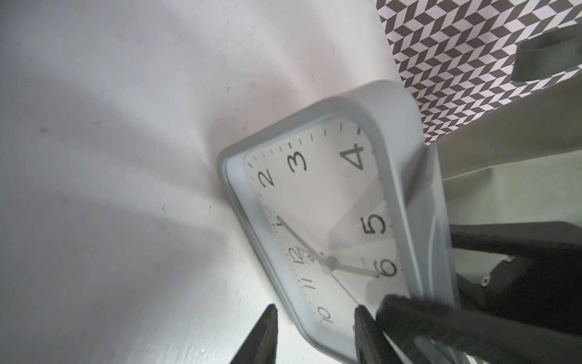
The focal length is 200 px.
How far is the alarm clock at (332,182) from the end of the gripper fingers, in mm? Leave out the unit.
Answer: 55
